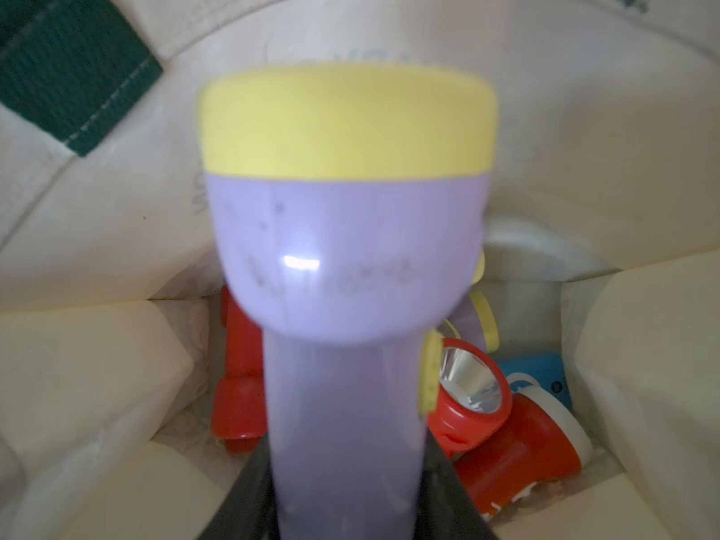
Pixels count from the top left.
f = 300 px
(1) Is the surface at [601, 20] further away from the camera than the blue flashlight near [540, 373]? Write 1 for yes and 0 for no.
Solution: 0
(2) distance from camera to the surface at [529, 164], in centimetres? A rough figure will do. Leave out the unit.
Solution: 14
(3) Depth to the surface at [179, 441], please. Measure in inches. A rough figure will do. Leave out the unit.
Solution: 8
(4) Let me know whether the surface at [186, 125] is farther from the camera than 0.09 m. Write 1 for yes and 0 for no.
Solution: 1
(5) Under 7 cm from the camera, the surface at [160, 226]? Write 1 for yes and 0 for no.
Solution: 0
